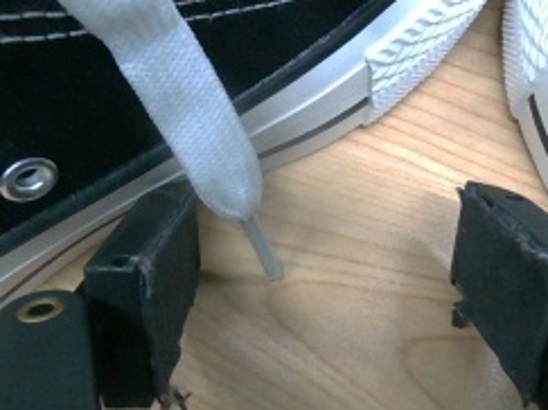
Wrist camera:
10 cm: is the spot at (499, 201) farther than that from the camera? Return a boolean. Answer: false
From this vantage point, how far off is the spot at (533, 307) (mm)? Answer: I'd estimate 69 mm.
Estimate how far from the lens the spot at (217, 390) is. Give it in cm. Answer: Somewhere near 9.8 cm.
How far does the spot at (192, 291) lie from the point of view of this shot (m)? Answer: Roughly 0.089 m from the viewpoint.
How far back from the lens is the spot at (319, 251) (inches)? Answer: About 4.4 in.
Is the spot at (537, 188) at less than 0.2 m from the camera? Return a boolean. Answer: true
